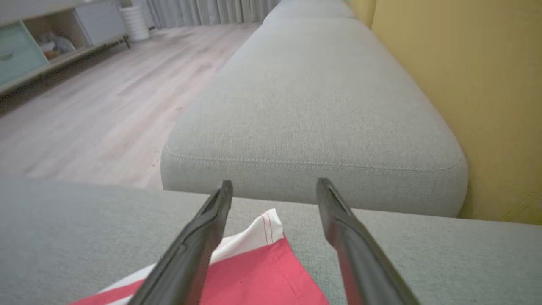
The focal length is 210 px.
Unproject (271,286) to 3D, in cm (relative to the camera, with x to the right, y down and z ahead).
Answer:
(0.0, 9.3, 16.7)

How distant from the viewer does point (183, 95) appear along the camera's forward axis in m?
1.307

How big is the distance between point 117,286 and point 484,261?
1.046ft

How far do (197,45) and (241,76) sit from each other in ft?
6.733

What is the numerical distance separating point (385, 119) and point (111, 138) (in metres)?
1.184

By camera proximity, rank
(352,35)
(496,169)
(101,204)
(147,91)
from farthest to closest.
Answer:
(147,91)
(352,35)
(496,169)
(101,204)

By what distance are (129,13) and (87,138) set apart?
2.100 m

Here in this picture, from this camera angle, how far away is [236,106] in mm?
416

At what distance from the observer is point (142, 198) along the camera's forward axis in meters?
0.244

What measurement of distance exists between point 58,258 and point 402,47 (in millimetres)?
909

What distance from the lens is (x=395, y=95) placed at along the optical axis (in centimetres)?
42.1

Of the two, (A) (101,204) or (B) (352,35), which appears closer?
(A) (101,204)

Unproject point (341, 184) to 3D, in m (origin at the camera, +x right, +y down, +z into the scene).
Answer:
(0.109, 0.024, 0.325)

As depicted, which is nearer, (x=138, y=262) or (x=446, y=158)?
(x=138, y=262)

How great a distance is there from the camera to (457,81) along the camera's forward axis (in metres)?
0.395

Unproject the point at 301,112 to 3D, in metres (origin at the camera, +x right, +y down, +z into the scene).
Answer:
(0.055, -0.105, 0.383)

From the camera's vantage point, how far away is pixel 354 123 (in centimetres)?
35.5

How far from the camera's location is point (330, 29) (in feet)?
2.656

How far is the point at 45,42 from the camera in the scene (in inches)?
64.13

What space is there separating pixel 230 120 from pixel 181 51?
2105mm

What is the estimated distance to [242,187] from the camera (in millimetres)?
352

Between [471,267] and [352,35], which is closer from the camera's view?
[471,267]

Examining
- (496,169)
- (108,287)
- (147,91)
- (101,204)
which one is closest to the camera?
(108,287)
